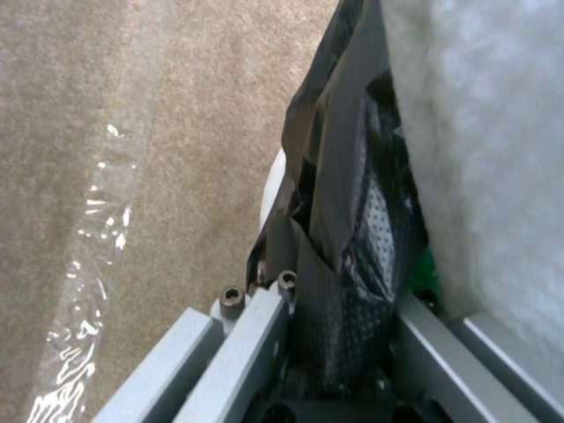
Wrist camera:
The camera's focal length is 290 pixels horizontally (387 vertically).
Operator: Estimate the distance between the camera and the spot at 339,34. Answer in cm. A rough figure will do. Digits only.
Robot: 12
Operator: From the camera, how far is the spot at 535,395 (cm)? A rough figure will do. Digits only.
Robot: 6
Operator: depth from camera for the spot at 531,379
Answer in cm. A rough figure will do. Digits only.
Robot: 6
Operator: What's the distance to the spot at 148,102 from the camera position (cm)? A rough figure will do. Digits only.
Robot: 38
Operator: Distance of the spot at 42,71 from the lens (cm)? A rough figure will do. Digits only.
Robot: 35
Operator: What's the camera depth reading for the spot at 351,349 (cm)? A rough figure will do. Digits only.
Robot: 7
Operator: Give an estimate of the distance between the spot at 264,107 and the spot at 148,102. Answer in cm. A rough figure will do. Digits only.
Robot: 16
